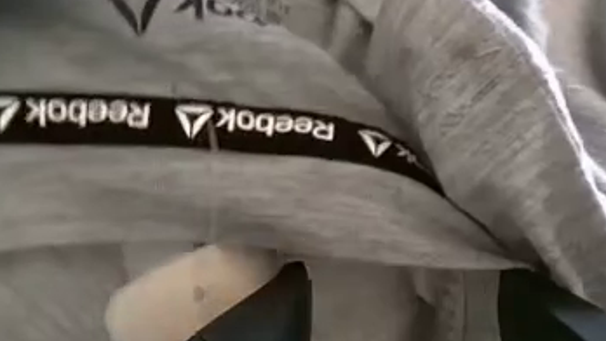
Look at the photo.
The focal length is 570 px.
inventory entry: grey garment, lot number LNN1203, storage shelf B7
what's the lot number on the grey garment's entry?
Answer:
the lot number is LNN1203.
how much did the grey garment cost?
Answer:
i can't tell the price from the photo.
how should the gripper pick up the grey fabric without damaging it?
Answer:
pinch a fold gently
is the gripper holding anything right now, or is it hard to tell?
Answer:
it's hard to tell, since the dark fingers are right by the grey fabric but no clear grip is visible.
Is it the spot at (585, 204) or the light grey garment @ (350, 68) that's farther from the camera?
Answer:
light grey garment @ (350, 68)
